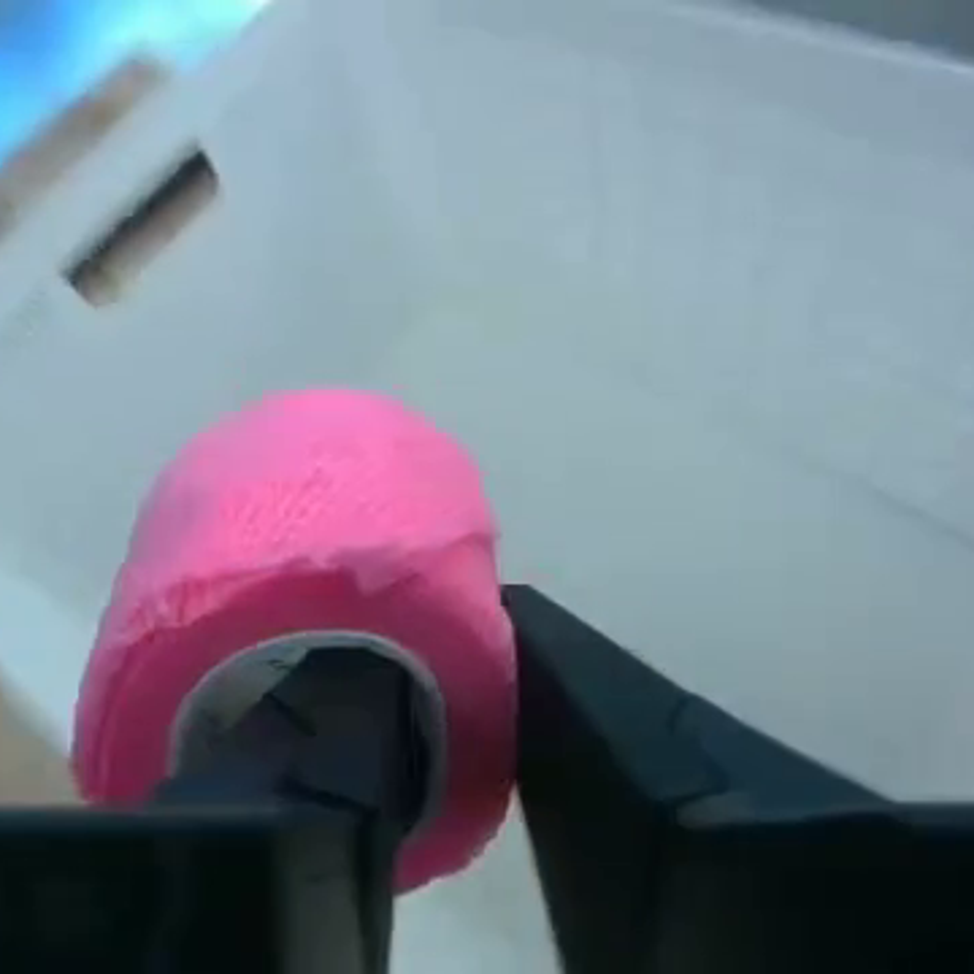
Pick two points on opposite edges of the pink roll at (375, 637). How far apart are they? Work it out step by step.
True span ~ 4.1 cm
Opposite edges: (125, 565), (515, 678)
Span in pixels = sqrt((515 - 125)**2 + (678 - 565)**2) = 406 px
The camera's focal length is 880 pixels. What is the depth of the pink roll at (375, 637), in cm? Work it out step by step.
Depth = focal length * true span / span in pixels = 880 * 4.1 / 406 = 8.9 cm
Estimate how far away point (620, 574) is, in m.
0.42
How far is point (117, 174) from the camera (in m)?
0.34
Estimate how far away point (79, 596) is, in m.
0.41
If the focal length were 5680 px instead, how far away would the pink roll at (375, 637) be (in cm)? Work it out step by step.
Depth = focal length * true span / span in pixels = 5680 * 4.1 / 406 = 57.4 cm
